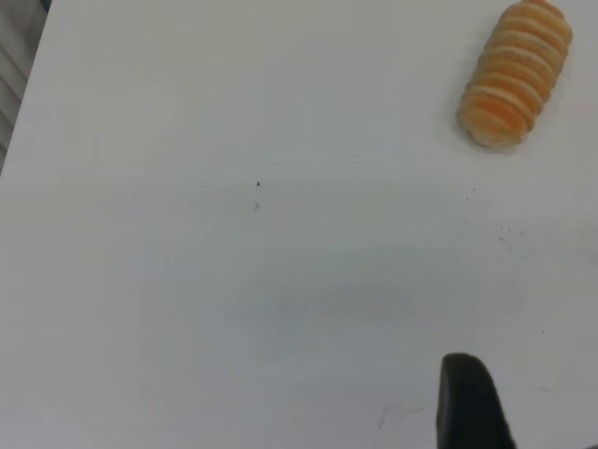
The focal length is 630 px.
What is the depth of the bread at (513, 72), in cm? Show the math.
True size ≈ 6.2 cm
Opposite edges: (481, 57), (551, 90)
Size in pixels = √((551 − 481)² + (90 − 57)²) = 77 px
Depth = focal length × true size ÷ size in pixels = 630 × 6.2 ÷ 77 = 50.7 cm
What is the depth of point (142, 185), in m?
0.52
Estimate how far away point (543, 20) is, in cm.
51.9
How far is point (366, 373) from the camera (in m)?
0.44
